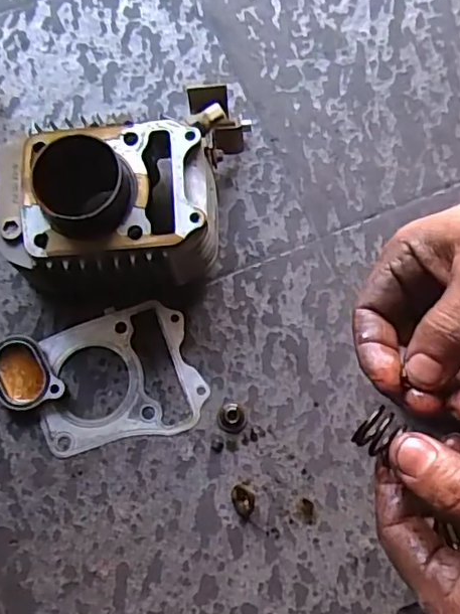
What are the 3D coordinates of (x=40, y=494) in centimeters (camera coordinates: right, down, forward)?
(-13.0, 12.9, 40.5)

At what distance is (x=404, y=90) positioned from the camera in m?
0.490

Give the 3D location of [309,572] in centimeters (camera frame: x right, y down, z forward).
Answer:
(5.3, 17.7, 39.3)

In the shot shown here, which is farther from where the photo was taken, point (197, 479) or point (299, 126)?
point (299, 126)

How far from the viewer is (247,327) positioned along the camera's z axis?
0.437 meters

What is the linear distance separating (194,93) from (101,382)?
22.5 cm

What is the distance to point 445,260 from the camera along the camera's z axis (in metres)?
0.272

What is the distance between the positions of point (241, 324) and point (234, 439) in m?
0.083

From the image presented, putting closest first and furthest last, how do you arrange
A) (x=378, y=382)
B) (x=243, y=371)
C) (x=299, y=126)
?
(x=378, y=382) → (x=243, y=371) → (x=299, y=126)

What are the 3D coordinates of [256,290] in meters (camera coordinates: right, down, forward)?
(0.020, -0.013, 0.445)

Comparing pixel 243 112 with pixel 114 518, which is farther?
pixel 243 112

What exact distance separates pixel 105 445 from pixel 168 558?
8.7 centimetres

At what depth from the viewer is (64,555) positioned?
39.5 cm

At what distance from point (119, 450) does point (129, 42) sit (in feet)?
1.109

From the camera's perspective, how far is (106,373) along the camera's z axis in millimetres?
427

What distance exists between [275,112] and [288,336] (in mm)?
189

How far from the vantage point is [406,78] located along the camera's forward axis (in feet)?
1.616

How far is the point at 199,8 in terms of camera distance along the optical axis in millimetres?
509

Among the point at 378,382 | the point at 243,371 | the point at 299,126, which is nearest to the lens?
the point at 378,382

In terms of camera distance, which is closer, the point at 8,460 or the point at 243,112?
the point at 8,460

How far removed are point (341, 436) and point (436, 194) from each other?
0.205 meters

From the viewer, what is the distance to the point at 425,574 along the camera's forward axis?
240 millimetres

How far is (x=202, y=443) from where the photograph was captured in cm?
41.5
